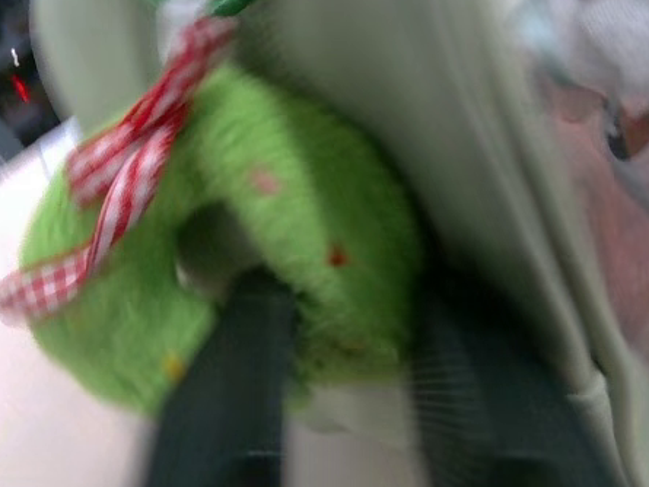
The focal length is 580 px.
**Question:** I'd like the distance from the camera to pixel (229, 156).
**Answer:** 7.6 centimetres

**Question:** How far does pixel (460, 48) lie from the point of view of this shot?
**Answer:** 6.2 centimetres

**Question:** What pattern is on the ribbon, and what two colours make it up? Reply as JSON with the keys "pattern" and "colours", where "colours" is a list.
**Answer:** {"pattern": "checked", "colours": ["red", "white"]}

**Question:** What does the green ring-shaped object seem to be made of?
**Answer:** Soft, fuzzy fabric

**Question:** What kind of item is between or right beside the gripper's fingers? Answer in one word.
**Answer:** plush

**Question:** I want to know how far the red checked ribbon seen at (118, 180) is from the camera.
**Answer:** 7.5 centimetres

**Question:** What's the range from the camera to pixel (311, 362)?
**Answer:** 8.4 centimetres

